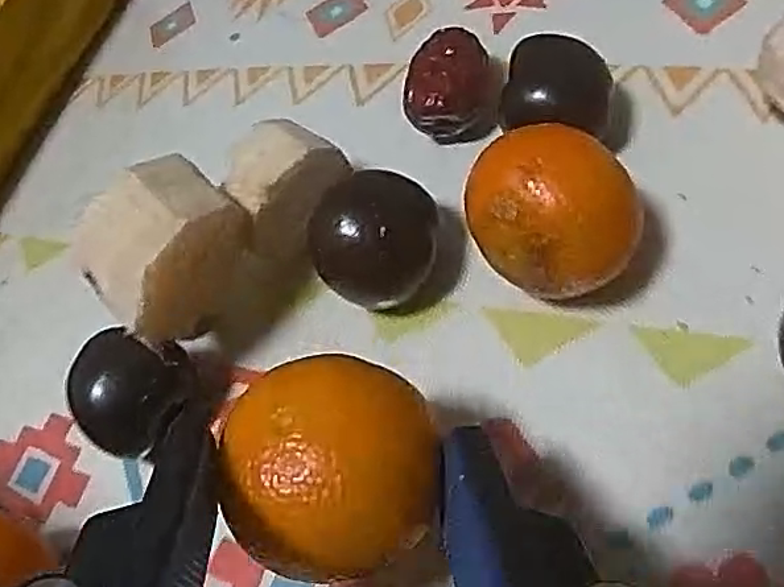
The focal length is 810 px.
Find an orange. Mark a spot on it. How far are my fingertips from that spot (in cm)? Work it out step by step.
Where the fingertips would meet: pixel (326, 458), depth ≈ 12.9 cm
Orange: pixel (329, 446), depth ≈ 10.8 cm
Ahead = object depth - fingertip depth = 10.8 - 12.9 = -2.1 cm
Right of the fingertips ≈ 0.0 cm
Down from the fingertips ≈ -0.8 cm
Total distance = √(ahead² + right² + down²) = √((-2.1)² + 0.0² + (-0.8)²) = 2.2 cm
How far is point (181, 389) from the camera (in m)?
0.17
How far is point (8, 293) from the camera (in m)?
0.23
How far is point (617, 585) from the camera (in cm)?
7.9
